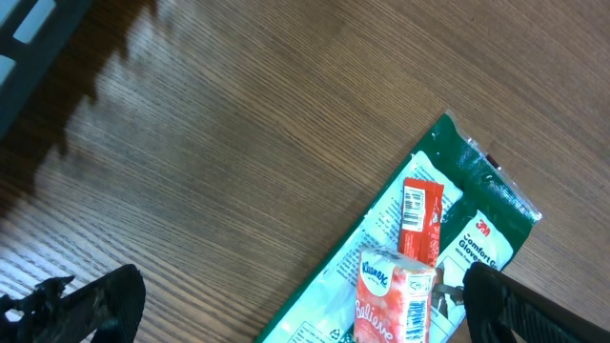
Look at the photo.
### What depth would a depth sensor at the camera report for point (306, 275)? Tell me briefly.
9.5 inches, roughly.

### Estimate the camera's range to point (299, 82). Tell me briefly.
About 9.3 inches from the camera.

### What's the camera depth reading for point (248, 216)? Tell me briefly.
9.0 inches, roughly.

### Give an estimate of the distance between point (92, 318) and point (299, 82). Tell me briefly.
Straight line: 7.9 inches.

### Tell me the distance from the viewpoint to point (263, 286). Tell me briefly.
Roughly 9.2 inches.

